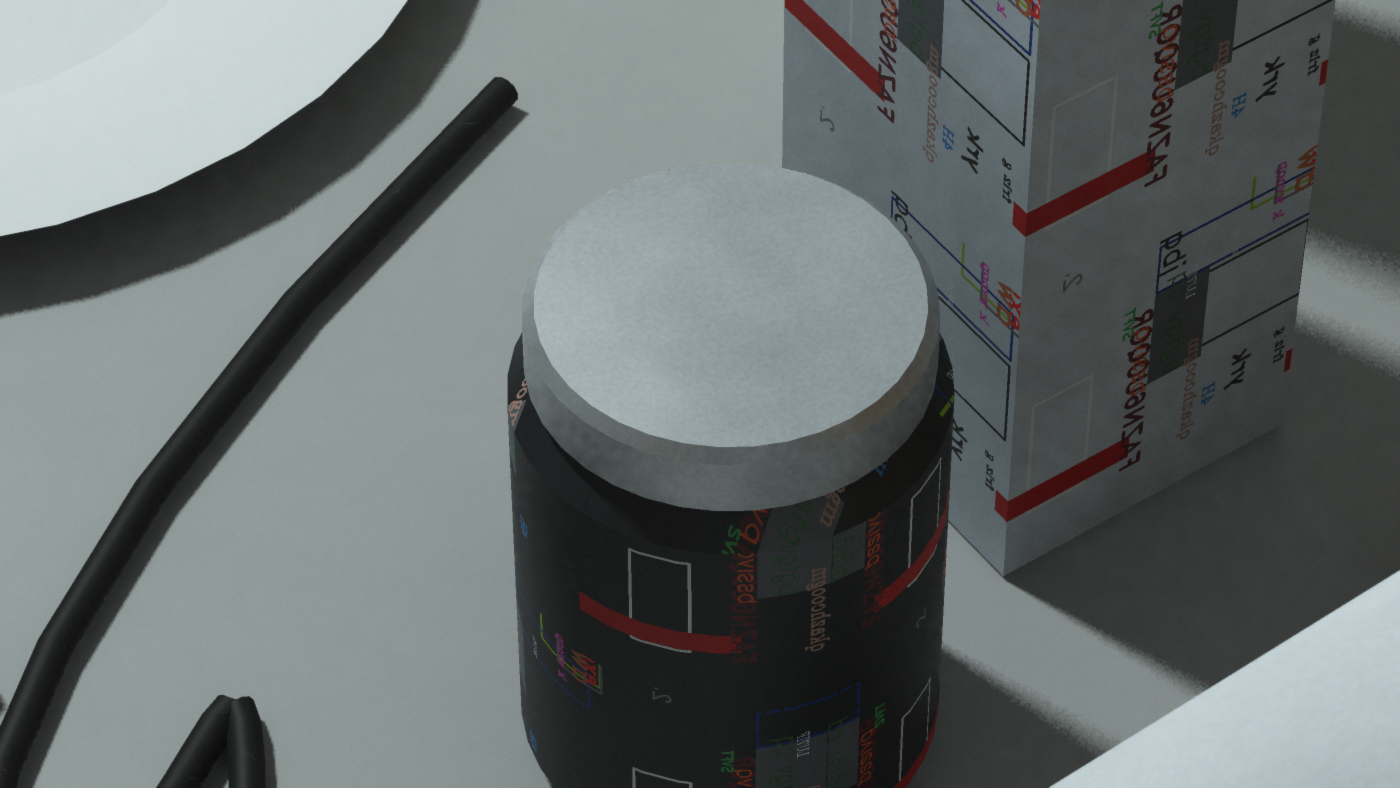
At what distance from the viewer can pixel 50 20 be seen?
0.997 metres

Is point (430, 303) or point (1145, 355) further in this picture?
point (430, 303)

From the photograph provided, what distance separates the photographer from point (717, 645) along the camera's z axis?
807 mm

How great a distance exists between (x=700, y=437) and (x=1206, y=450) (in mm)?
164

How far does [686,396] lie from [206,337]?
0.182 m

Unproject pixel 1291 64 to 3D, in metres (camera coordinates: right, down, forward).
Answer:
(0.102, -0.057, 0.851)

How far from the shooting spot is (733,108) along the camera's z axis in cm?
98.5

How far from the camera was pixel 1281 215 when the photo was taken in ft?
2.886

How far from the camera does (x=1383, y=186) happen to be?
0.970m

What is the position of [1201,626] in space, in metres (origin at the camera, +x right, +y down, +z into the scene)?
(0.091, 0.042, 0.893)

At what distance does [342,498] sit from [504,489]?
30 millimetres

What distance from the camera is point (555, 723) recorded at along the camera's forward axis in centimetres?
84.6

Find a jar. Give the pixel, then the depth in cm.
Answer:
[730, 488], 78.3 cm

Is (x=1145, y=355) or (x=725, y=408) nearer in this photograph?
(x=725, y=408)

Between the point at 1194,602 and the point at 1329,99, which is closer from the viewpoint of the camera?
the point at 1194,602

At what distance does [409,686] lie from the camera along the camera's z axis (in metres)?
0.884

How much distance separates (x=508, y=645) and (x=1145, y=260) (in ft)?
0.441

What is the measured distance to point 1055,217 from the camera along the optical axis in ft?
2.748
